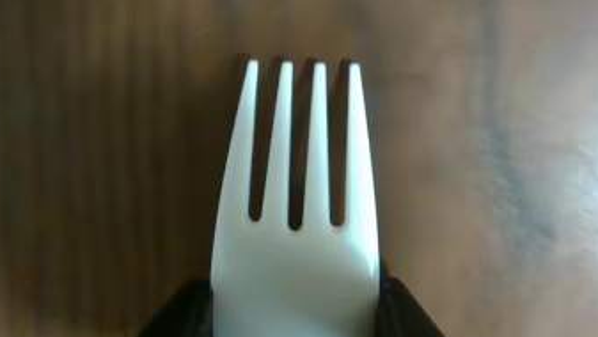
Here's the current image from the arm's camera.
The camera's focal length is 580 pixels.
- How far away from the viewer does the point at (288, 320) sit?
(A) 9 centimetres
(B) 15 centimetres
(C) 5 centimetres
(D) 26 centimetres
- A
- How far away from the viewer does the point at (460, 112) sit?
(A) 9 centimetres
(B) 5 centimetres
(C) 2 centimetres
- A
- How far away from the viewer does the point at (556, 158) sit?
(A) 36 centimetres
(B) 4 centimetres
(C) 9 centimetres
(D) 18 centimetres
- C
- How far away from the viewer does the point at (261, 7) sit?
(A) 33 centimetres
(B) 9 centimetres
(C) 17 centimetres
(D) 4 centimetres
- B
